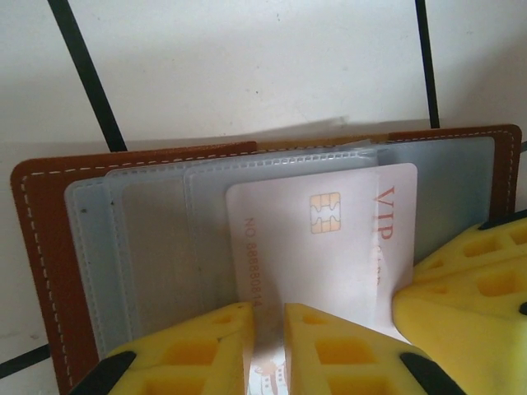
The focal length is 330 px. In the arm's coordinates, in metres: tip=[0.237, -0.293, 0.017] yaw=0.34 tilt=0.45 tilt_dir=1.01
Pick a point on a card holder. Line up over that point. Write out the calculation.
Card holder: at (41, 247)
Going straight down, the gripper lands at: (266, 317)
Offset right in the image ≈ -0.054 m
Offset up in the image ≈ 0.027 m
Image right, in the arm's axes = (cos(yaw), sin(yaw)) = (cos(0.34), sin(0.34)) = (0.943, 0.333)
Image up, in the arm's axes = (-sin(yaw), cos(yaw)) = (-0.333, 0.943)
Move = offset right × image right + offset up × image up = -0.054 × (0.943, 0.333) + 0.027 × (-0.333, 0.943) = (-0.060, 0.007) m
Goal = tip + move = (0.237, -0.293) + (-0.060, 0.007) = (0.177, -0.286) m
Distance to move = √((-0.060)² + 0.007²) = 0.060 m
Lined up before moving (within 0.02 m)? 0.060 ≥ 0.02, so no
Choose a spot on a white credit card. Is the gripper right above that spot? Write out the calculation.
White credit card: at (329, 239)
Going straight down, the gripper lands at: (266, 317)
Offset right in the image ≈ 0.017 m
Offset up in the image ≈ 0.022 m
Image right, in the arm's axes = (cos(yaw), sin(yaw)) = (cos(0.34), sin(0.34)) = (0.943, 0.333)
Image up, in the arm's axes = (-sin(yaw), cos(yaw)) = (-0.333, 0.943)
Move = offset right × image right + offset up × image up = 0.017 × (0.943, 0.333) + 0.022 × (-0.333, 0.943) = (0.009, 0.026) m
Goal = tip + move = (0.237, -0.293) + (0.009, 0.026) = (0.246, -0.267) m
Distance to move = √(0.009² + 0.026²) = 0.028 m
Lined up (within 0.02 m)? 0.028 ≥ 0.02, so no
